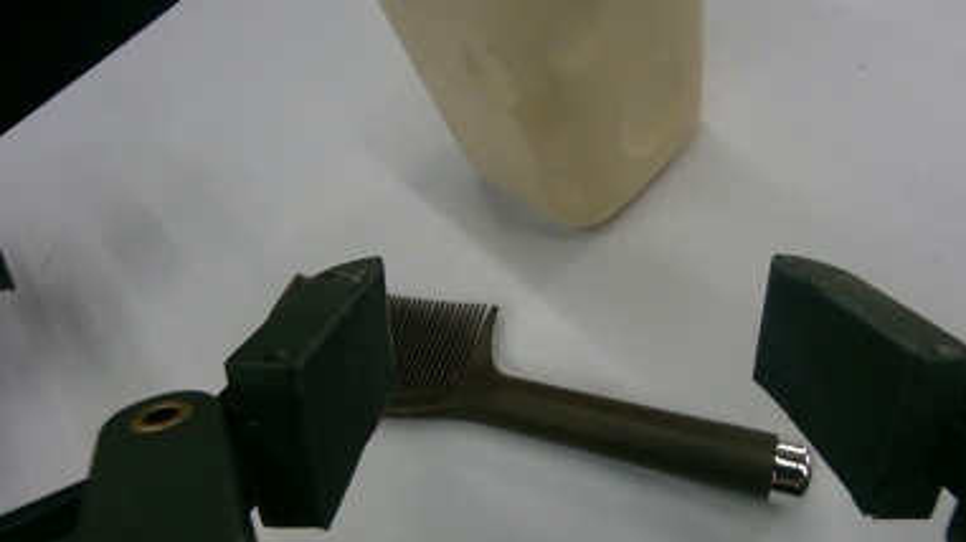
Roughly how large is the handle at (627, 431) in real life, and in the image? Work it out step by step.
True span ≈ 10.5 cm
Edge pixels: (459, 389), (779, 469)
Apparent span = √((779 − 459)² + (469 − 389)²) = 330 px
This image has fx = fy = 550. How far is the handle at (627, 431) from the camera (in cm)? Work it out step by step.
Distance = focal length × true span ÷ apparent span = 550 × 10.5 ÷ 330 = 17.5 cm
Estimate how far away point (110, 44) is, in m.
0.425
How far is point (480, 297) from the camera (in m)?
0.222
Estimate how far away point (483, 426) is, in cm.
19.7
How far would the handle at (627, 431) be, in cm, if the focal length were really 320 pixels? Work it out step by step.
Distance = focal length × true span ÷ apparent span = 320 × 10.5 ÷ 330 = 10.2 cm
